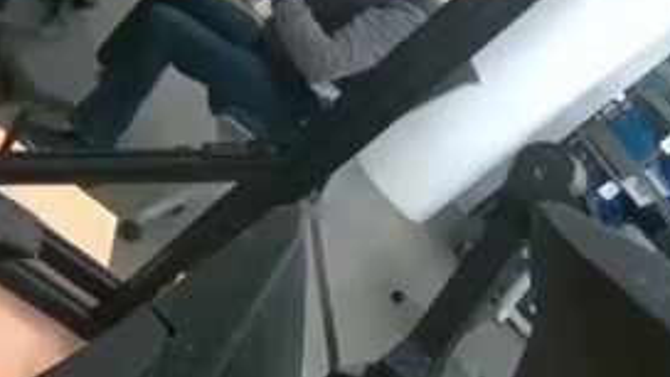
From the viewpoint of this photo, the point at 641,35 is 4.48 m away.
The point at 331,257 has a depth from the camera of 3.71 m.
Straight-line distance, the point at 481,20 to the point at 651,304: 0.54 m.
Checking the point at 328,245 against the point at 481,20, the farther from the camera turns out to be the point at 328,245.
